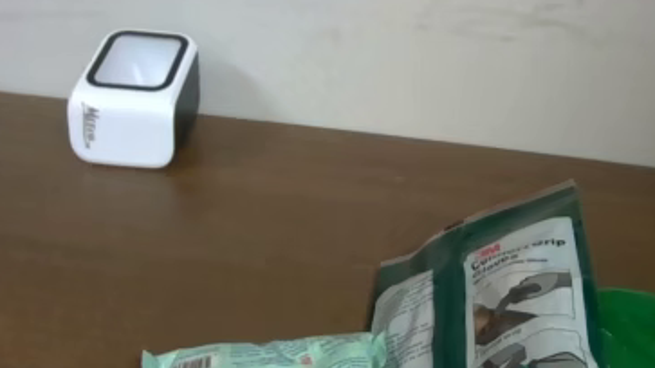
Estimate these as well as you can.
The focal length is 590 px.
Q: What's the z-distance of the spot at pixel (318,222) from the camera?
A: 46.0cm
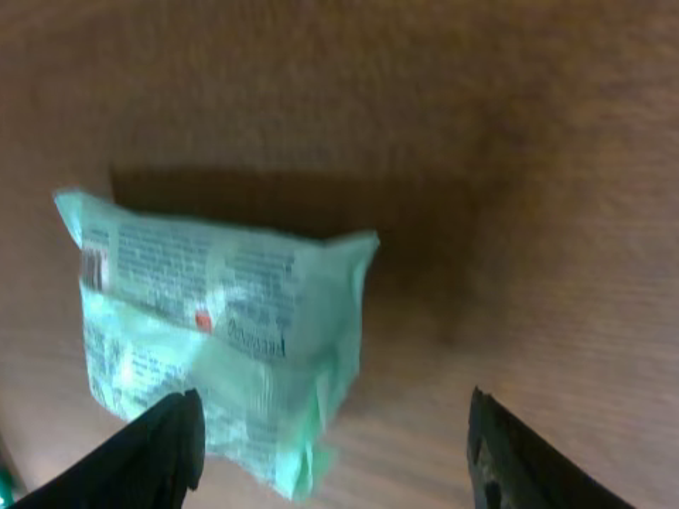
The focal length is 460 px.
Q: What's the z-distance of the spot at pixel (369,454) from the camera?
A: 13.8cm
